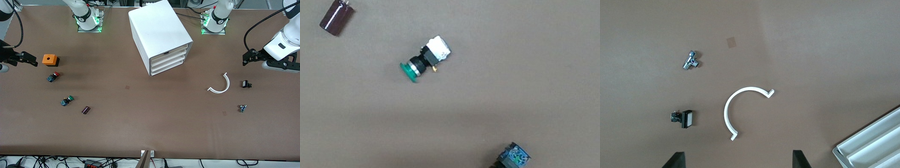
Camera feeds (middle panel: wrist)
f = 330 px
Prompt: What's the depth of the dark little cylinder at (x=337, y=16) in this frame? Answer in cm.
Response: approximately 49.5 cm

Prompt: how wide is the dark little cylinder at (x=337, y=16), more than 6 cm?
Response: nope

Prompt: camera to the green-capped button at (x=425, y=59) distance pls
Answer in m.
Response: approximately 0.508 m

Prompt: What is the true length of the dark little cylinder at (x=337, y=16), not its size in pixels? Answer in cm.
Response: approximately 5.2 cm

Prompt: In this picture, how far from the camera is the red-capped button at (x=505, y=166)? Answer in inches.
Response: approximately 21.4 in

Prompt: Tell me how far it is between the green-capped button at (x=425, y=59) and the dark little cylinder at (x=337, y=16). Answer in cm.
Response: approximately 14.6 cm

